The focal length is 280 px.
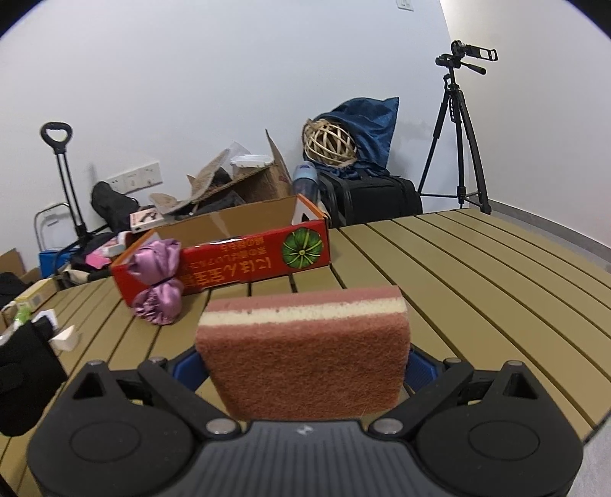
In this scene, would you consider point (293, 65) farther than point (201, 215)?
Yes

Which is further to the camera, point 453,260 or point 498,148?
point 498,148

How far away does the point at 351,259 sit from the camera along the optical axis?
0.426 meters

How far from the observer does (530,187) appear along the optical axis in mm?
1532

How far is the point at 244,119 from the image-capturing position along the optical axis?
0.965 metres

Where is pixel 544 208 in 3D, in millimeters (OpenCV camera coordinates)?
(1752, -494, 1498)

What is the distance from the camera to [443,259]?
384 mm

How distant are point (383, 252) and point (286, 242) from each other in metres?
0.157

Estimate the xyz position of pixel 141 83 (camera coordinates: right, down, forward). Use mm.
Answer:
(-670, -782, 809)

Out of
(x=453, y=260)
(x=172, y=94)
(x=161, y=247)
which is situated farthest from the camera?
(x=172, y=94)

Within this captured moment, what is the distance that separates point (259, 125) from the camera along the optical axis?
98.6 centimetres

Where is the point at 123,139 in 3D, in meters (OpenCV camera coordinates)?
(-0.755, -0.560, 0.889)

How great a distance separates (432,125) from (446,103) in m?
0.298

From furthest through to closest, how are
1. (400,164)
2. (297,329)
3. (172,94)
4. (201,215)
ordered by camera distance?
(400,164) > (172,94) > (201,215) > (297,329)

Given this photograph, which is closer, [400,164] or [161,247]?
[161,247]

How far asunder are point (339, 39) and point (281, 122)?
1.538ft

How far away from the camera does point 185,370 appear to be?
0.100 meters

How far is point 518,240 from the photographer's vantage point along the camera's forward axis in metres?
0.405

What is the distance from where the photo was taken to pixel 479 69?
2.020 feet

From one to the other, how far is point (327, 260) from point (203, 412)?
360 millimetres

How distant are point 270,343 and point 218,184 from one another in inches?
30.00

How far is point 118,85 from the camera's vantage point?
783 millimetres

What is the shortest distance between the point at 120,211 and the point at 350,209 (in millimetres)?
854
